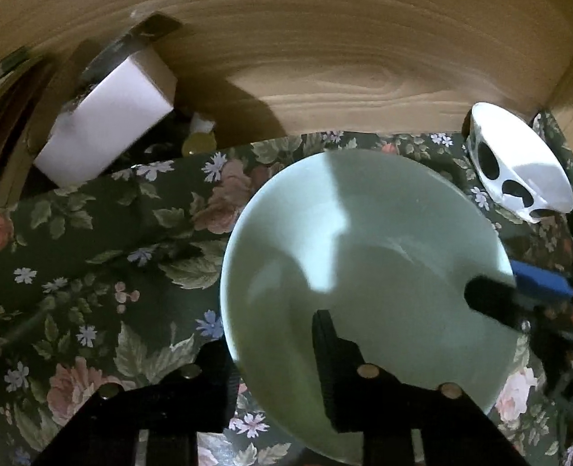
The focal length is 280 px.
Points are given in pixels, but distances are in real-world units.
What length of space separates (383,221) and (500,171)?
0.135 m

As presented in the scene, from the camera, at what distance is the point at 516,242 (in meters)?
0.180

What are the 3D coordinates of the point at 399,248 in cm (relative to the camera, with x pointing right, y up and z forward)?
(6.4, -0.8, 14.9)

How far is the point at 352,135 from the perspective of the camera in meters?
0.218

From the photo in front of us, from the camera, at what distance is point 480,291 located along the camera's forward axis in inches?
4.32

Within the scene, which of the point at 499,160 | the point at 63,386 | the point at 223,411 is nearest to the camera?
the point at 223,411

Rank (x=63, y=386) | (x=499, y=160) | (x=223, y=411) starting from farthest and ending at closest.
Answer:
1. (x=499, y=160)
2. (x=63, y=386)
3. (x=223, y=411)

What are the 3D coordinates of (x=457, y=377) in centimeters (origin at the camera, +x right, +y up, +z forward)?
(8.6, -7.0, 10.5)

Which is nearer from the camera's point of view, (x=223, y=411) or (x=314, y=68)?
(x=223, y=411)

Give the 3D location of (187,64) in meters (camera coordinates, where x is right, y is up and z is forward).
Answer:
(-0.063, 0.110, 0.147)

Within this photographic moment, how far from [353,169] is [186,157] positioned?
0.267ft

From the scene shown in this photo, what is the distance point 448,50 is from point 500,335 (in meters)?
0.216

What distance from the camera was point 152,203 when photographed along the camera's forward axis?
0.111m

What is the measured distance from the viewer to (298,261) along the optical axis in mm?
133

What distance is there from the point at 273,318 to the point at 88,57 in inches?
5.90

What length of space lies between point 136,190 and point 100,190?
0.017m

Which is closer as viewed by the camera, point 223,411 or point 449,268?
point 223,411

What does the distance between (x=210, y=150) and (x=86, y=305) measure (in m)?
0.116

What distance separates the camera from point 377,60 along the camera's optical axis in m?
0.174

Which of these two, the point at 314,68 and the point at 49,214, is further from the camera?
the point at 314,68

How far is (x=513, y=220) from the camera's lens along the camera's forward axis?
196mm

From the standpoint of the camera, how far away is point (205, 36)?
0.135 metres

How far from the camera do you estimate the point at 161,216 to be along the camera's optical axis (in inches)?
4.61
